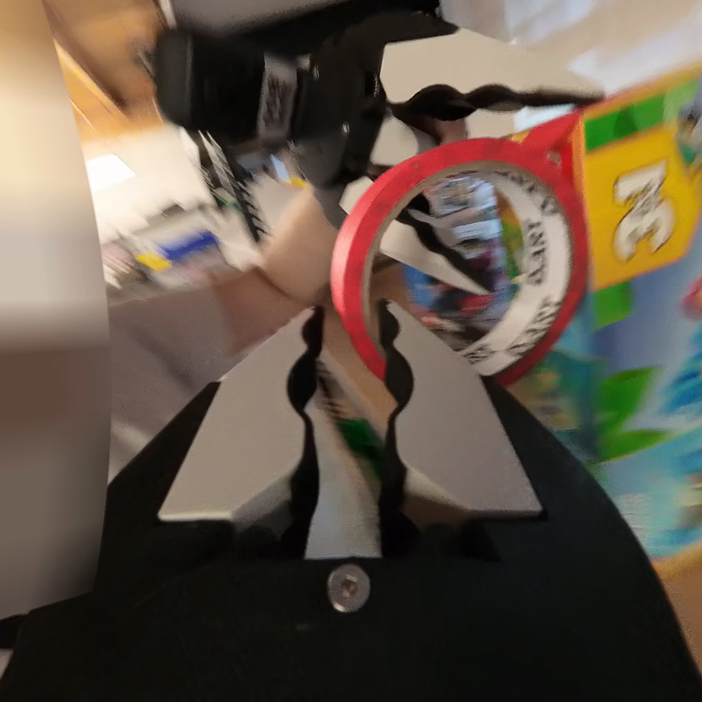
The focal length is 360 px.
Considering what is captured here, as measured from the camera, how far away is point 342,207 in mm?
211

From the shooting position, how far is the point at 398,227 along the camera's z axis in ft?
0.596

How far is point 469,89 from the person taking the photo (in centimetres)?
14.6

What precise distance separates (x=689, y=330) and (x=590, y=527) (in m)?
0.146

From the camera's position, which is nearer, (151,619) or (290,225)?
(151,619)

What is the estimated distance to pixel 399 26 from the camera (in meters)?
0.160

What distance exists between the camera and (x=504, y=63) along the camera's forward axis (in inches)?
5.31

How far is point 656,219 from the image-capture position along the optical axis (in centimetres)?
13.1

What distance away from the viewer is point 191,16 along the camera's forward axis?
62.7cm

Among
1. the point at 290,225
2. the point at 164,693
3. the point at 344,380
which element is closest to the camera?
the point at 164,693

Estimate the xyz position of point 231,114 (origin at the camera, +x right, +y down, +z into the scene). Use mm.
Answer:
(-60, -120, 176)

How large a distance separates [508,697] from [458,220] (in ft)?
0.702

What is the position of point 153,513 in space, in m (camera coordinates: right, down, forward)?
(-0.035, 0.028, 0.065)

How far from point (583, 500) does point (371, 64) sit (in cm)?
20.7

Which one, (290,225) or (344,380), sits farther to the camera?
(344,380)

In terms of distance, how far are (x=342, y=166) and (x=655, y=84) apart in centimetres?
13.8

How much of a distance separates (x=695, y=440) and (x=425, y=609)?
0.699ft

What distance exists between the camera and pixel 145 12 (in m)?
3.600

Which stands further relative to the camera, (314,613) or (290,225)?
(290,225)

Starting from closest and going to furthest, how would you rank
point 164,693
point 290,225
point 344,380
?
1. point 164,693
2. point 290,225
3. point 344,380

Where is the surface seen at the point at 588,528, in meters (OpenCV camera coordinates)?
(0.041, 0.030, 0.062)

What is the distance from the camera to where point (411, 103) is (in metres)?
0.166
